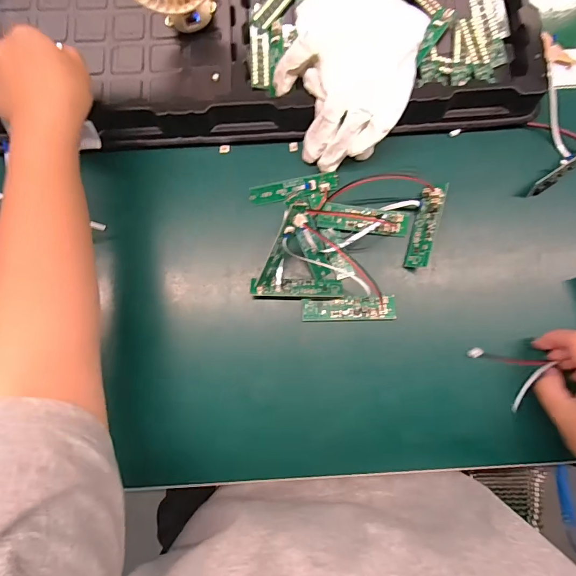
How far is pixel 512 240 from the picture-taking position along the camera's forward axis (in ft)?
1.168

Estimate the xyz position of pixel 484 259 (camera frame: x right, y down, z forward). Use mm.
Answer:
(182, -26, 354)

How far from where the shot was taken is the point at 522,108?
0.355m

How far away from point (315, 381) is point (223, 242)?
153 millimetres

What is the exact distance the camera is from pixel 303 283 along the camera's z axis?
0.349 meters

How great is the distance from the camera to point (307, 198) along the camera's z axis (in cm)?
36.3

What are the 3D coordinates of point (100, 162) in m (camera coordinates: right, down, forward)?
(-0.184, -0.123, 0.375)

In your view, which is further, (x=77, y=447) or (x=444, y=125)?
(x=444, y=125)

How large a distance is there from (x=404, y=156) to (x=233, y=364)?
0.256 meters

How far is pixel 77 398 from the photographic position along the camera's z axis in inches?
9.56

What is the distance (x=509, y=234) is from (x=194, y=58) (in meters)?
0.351

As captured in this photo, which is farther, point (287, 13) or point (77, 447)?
point (287, 13)

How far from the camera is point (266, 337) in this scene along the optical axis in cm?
34.6

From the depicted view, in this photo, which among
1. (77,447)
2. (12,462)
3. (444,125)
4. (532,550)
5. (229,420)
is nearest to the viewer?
(12,462)

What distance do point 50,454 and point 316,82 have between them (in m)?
0.335

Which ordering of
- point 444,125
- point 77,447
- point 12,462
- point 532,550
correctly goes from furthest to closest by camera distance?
1. point 444,125
2. point 532,550
3. point 77,447
4. point 12,462

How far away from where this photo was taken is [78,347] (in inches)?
9.98

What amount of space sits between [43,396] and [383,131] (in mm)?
323

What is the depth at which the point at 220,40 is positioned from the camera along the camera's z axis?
15.16 inches

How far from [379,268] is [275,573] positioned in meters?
0.248

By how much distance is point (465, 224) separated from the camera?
0.360 m

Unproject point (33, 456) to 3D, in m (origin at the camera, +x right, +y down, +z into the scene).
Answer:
(-0.129, 0.085, 0.193)
